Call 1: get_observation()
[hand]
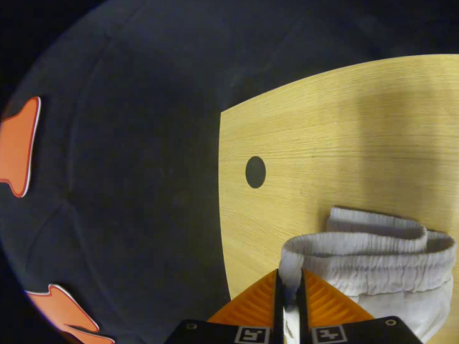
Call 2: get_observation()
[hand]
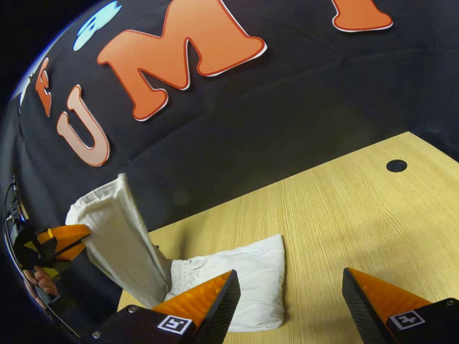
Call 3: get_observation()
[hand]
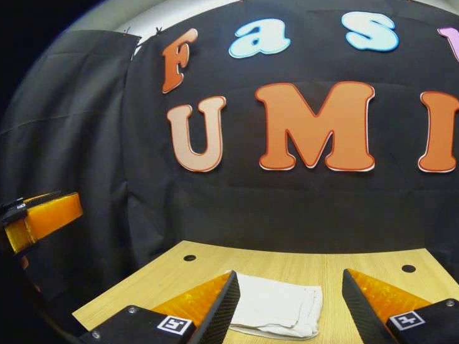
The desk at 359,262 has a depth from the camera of 50.6 cm.
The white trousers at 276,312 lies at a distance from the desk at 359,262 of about 37.7 cm.
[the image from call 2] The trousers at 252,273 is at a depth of 30.7 cm.
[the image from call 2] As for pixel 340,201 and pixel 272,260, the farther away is pixel 340,201.
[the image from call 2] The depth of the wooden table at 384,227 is 25.8 cm.
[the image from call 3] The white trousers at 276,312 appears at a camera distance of 34.5 cm.
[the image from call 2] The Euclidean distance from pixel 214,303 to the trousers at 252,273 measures 24.6 cm.
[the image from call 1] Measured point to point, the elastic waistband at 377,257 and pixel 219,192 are 34.5 cm apart.
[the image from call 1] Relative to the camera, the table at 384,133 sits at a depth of 14.7 cm.
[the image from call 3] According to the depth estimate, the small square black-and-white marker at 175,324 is 6.7 cm from the camera.
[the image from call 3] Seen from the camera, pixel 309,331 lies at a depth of 25.9 cm.
